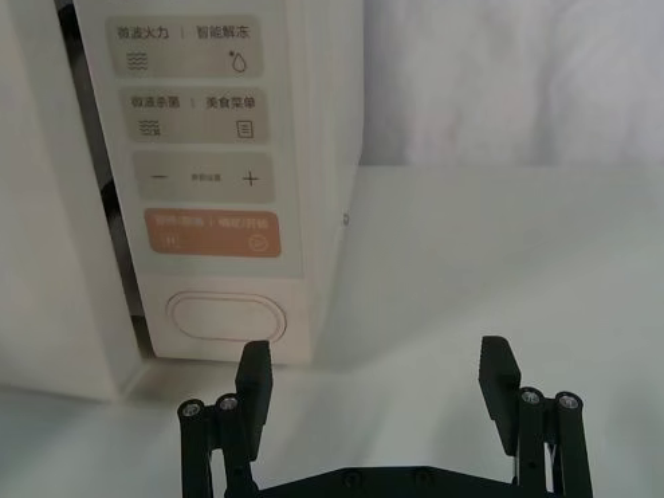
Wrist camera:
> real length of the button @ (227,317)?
56 millimeters
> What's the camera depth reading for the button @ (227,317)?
243 millimeters
